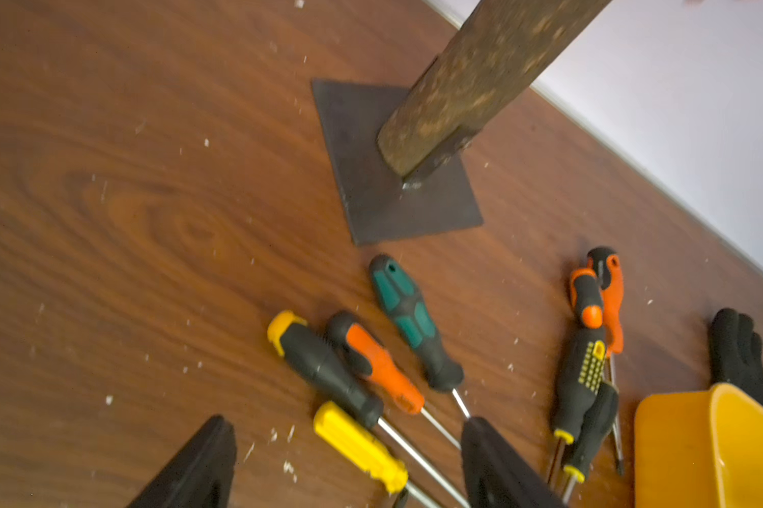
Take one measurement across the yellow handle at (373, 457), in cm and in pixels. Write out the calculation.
True span: about 7.3 cm
Edges: (317, 411), (406, 484)
Span in the image = sqrt((406 - 317)^2 + (484 - 411)^2) = 115 px
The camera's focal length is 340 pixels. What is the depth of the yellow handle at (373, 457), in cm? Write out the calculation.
Distance = focal length * true span / span in the image = 340 * 7.3 / 115 = 21.6 cm
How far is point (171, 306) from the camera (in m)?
0.208
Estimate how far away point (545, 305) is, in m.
0.342
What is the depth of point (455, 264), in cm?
31.2
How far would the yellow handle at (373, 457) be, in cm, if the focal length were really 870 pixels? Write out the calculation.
Distance = focal length * true span / span in the image = 870 * 7.3 / 115 = 55.2 cm
